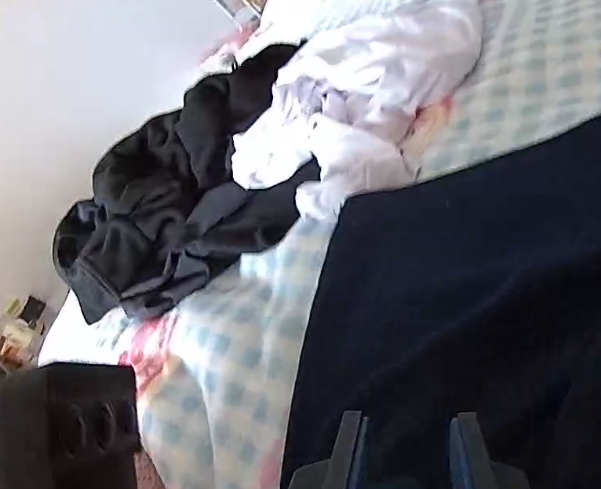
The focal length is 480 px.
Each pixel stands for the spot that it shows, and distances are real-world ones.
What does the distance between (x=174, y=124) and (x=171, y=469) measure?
0.378 meters

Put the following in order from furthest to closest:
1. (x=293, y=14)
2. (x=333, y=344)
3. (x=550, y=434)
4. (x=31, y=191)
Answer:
(x=31, y=191) → (x=293, y=14) → (x=333, y=344) → (x=550, y=434)

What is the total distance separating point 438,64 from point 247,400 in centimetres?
30.1

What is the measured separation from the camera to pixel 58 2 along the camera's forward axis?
6.623 feet

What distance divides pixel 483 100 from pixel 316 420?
26.3 centimetres

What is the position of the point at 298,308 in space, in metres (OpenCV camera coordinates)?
(-0.002, 0.043, 0.321)

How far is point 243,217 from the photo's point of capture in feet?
1.471

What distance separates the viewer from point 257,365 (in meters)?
0.312

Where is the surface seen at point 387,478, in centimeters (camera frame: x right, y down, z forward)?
(3.2, 9.2, 17.2)

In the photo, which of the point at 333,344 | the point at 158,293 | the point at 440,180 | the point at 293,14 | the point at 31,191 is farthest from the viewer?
the point at 31,191

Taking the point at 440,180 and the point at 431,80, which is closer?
the point at 440,180

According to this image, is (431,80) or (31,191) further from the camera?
(31,191)

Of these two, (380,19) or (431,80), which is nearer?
(431,80)

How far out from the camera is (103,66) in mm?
2173

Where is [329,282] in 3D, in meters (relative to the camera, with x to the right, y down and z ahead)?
(0.016, 0.022, 0.276)

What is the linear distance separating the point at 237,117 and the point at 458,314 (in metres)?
0.382

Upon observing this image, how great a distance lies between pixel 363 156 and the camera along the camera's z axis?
1.182ft

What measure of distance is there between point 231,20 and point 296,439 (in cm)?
281.0

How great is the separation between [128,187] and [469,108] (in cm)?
36.4

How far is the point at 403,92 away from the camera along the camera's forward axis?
37.7cm

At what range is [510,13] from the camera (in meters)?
0.410

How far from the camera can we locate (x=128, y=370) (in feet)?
0.395

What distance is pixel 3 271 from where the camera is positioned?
182.1cm
